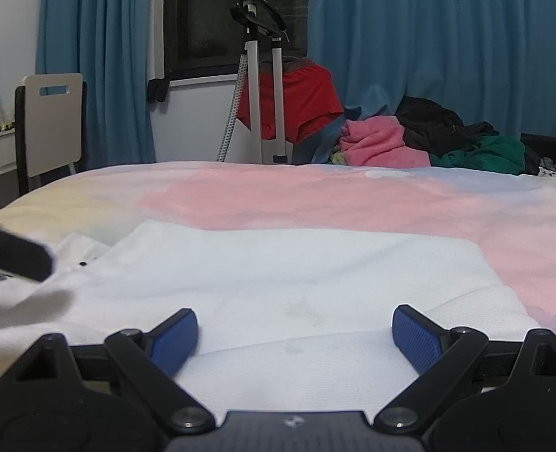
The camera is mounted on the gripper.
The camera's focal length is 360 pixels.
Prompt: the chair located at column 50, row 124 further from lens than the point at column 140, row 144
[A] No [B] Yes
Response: [A]

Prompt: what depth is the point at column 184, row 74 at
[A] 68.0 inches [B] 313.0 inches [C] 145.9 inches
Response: [A]

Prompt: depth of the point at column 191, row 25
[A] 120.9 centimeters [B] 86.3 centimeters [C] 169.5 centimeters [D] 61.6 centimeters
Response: [C]

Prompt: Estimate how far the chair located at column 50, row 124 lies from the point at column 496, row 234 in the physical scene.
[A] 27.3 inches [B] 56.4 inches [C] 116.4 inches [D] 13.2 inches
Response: [B]

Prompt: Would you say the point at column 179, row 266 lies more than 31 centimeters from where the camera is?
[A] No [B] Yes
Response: [A]

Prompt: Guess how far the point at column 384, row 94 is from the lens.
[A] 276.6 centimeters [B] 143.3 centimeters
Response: [B]

